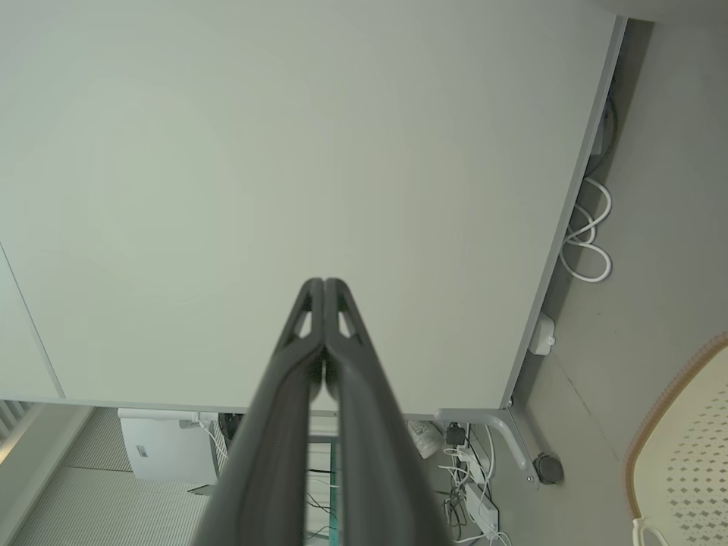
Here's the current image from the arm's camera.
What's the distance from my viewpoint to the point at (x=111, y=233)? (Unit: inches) 28.0
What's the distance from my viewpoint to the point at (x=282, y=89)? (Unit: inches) 24.0
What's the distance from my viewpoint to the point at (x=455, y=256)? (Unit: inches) 31.0
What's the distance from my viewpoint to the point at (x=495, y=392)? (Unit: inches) 39.0
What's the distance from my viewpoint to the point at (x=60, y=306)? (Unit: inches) 31.0
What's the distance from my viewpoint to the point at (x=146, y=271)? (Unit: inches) 29.8
